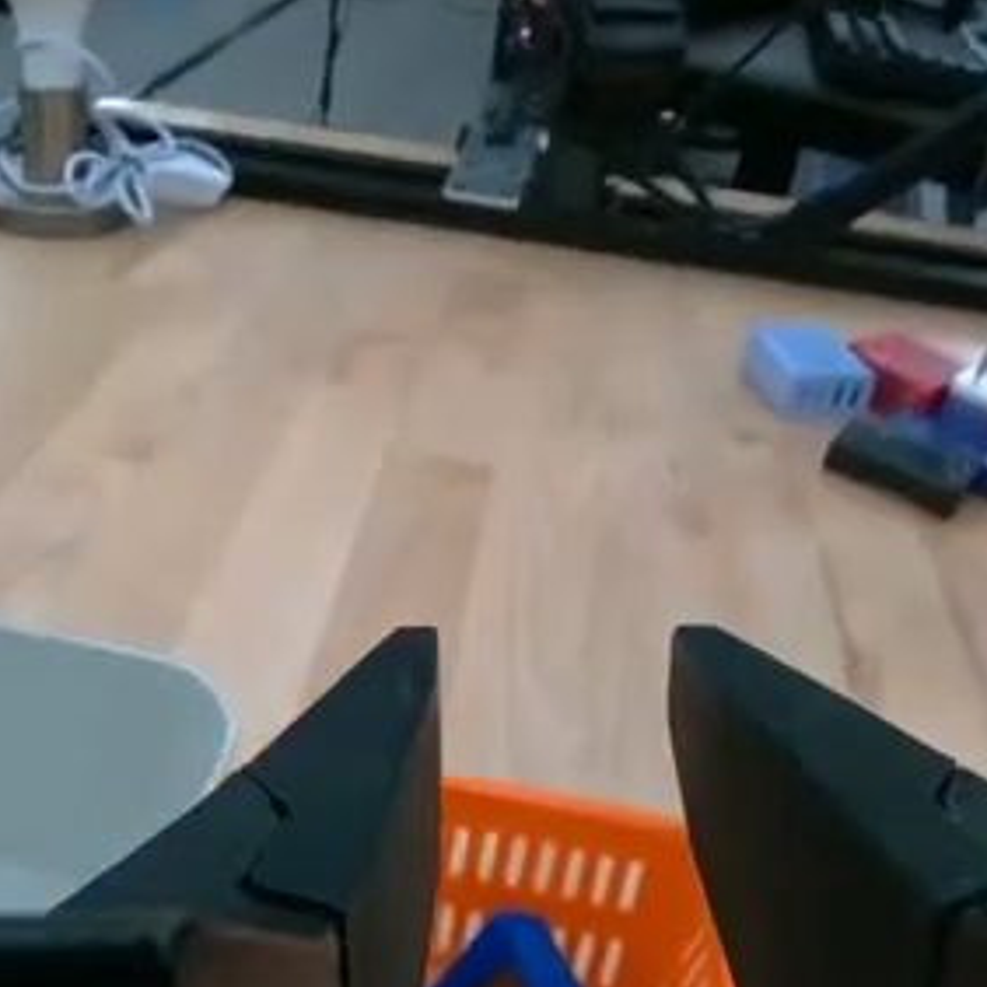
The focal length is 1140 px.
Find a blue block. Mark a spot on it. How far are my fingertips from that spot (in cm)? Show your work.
Where the fingertips would meet: pixel (551, 665), depth ≈ 11.0 cm
Blue block: pixel (806, 372), depth ≈ 55.9 cm
Ahead = object depth - fingertip depth = 55.9 - 11.0 = 44.9 cm
Right of the fingertips ≈ 16.7 cm
Down from the fingertips ≈ -6.6 cm
Straight-line distance = sqrt(ahead^2 + right^2 + down^2) = sqrt(44.9^2 + 16.7^2 + (-6.6)^2) = 48.4 cm
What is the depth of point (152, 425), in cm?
50.2
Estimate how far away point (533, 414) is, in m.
0.545
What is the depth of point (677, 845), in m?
0.268
